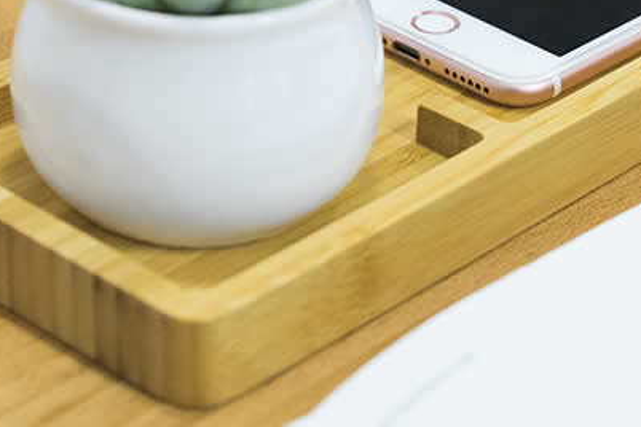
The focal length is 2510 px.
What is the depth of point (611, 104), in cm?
60.7
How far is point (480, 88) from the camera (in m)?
0.62
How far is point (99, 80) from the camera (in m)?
0.54
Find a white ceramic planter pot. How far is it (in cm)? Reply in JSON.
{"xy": [196, 107], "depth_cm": 53.8}
